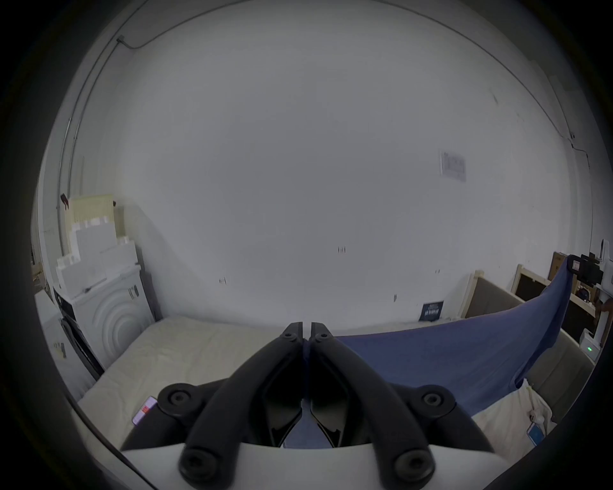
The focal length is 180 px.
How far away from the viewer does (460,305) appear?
0.948 m

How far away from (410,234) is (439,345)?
0.628m

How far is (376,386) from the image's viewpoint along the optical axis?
4.9 cm

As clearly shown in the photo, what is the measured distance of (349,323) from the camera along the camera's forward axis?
0.975 m

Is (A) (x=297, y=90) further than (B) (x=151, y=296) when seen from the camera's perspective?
No

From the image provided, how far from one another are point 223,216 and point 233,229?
0.281 feet

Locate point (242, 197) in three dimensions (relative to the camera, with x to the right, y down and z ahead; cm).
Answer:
(-31.7, -23.4, 83.2)

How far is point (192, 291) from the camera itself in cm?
96.8

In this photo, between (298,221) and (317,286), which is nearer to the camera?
(298,221)

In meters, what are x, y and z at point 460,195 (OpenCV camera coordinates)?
(0.905, -0.294, 0.788)

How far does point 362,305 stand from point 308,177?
73.3 centimetres

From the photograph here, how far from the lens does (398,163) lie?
2.527 ft

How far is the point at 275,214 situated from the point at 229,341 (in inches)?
27.37

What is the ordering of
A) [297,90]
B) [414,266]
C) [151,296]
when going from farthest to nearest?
[151,296], [414,266], [297,90]

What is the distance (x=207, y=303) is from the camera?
0.981 m

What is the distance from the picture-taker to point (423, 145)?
738 mm

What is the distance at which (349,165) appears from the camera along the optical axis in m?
0.784

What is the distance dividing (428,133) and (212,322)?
5.661 feet

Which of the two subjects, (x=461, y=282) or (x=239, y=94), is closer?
(x=239, y=94)

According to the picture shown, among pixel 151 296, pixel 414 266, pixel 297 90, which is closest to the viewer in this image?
pixel 297 90

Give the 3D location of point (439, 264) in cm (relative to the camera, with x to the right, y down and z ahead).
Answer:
(78.7, 11.2, 88.7)

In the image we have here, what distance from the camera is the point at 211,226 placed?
34.27 inches

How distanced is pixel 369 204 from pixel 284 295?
0.636 meters
